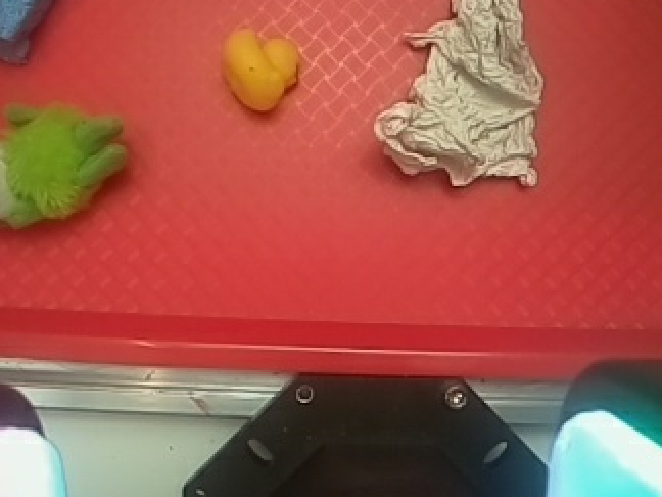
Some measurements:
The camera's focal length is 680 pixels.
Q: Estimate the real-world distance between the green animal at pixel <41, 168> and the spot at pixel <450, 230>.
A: Around 168 millimetres.
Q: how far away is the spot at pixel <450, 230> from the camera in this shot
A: It's about 291 millimetres away.
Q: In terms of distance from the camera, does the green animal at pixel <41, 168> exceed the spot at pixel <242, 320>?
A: No
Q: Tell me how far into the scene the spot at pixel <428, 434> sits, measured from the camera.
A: The camera is 268 millimetres from the spot at pixel <428, 434>.
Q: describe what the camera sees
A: A red textured tray holds a fuzzy green toy, a small yellow rubber-looking toy, a crumpled pale paper-like piece and part of a blue object, with black gripper hardware at the bottom of the view.
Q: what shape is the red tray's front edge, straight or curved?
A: Pretty much straight
